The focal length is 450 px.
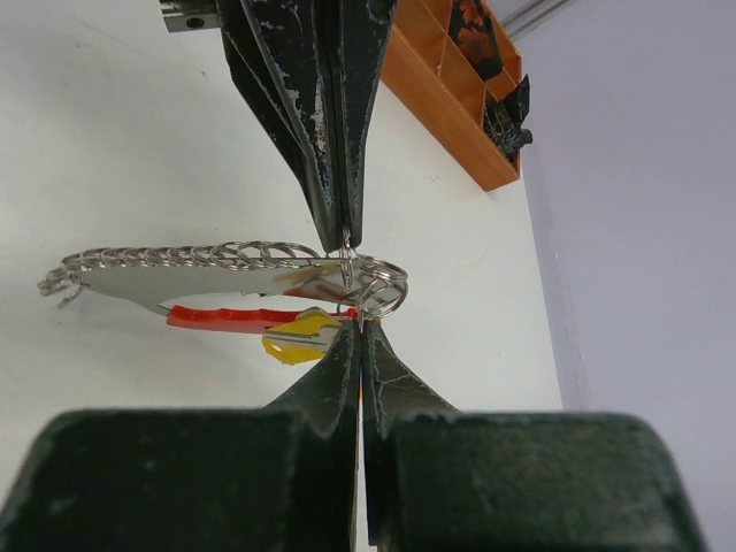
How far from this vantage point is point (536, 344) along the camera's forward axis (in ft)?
1.939

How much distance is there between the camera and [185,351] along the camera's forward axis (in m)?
0.259

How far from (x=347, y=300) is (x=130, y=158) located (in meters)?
0.179

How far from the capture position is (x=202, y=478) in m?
0.031

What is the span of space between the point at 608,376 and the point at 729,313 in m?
0.155

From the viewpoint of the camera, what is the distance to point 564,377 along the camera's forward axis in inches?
24.34

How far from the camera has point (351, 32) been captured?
0.116m

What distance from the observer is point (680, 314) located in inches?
21.40

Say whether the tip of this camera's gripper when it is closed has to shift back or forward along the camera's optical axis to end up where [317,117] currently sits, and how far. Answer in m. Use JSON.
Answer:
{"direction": "back", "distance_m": 0.021}

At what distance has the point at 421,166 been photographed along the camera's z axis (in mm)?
495

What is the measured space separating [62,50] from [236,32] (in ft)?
0.583

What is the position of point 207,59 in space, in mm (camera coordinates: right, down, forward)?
(-116, -157, 321)

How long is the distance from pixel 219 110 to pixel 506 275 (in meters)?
0.402

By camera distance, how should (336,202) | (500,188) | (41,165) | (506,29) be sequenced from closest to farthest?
(336,202)
(41,165)
(500,188)
(506,29)

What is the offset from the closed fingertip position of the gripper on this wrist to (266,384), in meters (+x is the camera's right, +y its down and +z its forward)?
(-0.064, 0.053, 0.141)

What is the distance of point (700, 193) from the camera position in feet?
1.794

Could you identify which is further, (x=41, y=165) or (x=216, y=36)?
(x=216, y=36)

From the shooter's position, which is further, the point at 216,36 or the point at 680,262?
the point at 680,262

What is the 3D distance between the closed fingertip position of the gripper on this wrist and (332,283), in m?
0.025

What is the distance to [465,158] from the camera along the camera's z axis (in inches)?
21.74

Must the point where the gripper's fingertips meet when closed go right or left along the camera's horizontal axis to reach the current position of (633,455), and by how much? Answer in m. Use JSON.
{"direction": "right", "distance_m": 0.021}

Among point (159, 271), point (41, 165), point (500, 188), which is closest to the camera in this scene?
point (159, 271)

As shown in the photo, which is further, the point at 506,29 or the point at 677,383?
the point at 506,29

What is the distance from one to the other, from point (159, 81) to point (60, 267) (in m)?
0.143

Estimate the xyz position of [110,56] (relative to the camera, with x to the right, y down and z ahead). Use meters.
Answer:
(-0.156, -0.134, 0.270)

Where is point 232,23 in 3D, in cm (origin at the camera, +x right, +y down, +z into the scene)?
(-4.2, -7.9, 13.8)
